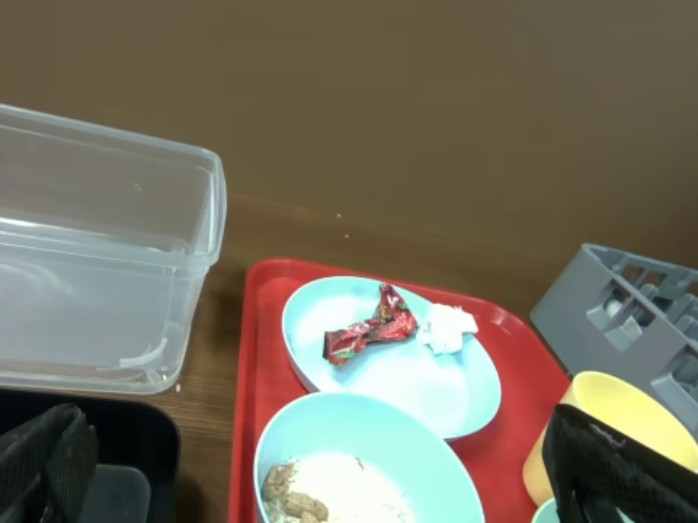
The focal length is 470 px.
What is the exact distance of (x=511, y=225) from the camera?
0.696 metres

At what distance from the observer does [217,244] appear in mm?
269

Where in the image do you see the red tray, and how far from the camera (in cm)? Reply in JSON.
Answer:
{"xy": [263, 362], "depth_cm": 35.0}

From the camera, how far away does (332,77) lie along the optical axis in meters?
0.546

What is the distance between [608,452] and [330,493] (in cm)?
21.1

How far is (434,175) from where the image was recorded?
0.633 m

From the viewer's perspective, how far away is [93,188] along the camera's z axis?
1.269 feet

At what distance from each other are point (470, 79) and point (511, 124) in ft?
0.277

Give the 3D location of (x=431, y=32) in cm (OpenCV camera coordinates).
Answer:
(9.2, -25.9, 54.0)

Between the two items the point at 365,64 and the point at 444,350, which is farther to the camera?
the point at 365,64

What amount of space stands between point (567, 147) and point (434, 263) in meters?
0.244

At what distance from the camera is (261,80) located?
1.754ft

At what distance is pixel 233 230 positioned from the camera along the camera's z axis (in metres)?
0.509

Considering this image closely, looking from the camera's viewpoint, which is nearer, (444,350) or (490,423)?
(490,423)

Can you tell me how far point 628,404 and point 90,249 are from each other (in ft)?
1.130

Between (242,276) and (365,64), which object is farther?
(365,64)

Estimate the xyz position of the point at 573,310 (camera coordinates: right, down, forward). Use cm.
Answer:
(23.2, 5.1, 50.4)

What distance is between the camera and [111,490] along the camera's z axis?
231 mm

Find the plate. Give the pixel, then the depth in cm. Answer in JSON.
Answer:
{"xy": [436, 391], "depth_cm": 38.3}
